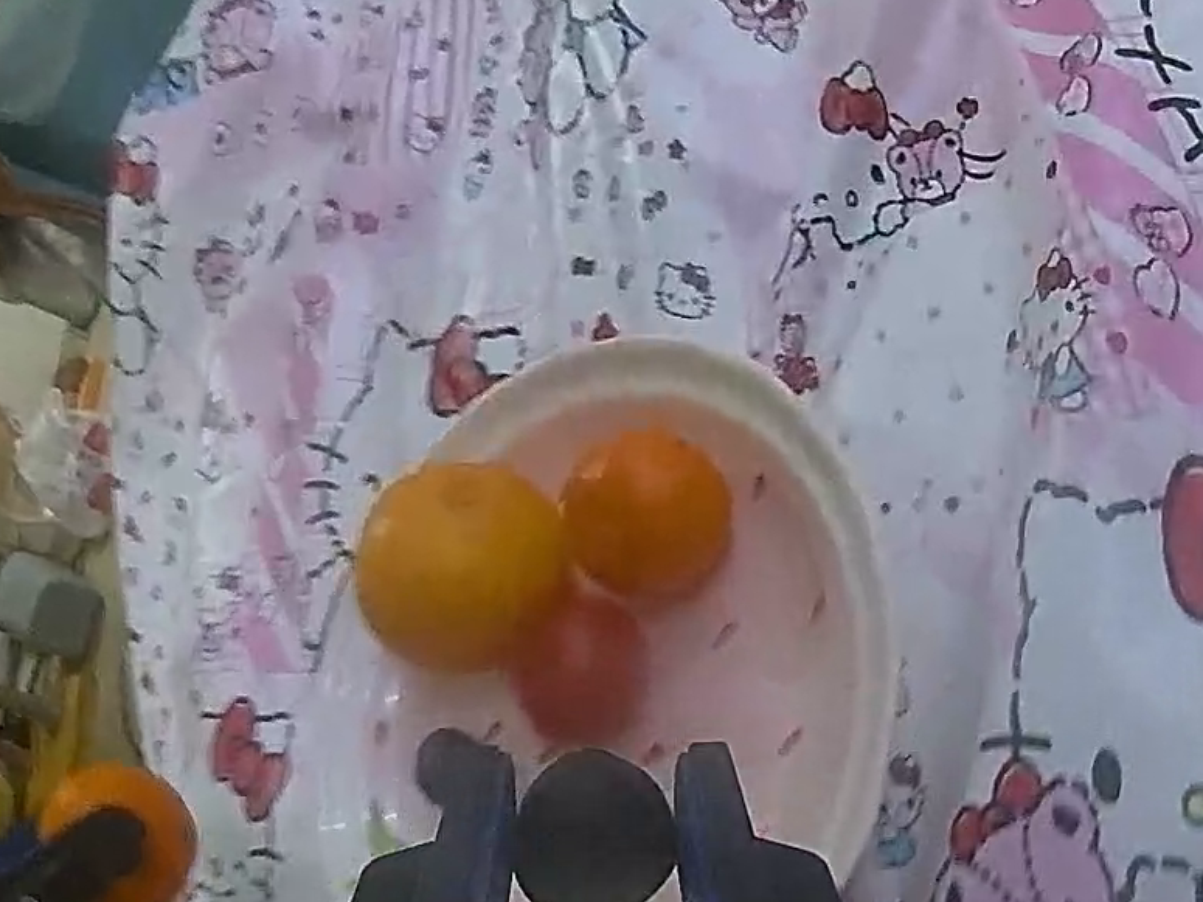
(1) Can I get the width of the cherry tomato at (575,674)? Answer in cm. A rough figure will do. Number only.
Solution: 3
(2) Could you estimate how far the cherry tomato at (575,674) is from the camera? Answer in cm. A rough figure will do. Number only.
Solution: 24
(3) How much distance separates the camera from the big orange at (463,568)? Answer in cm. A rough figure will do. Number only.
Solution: 25
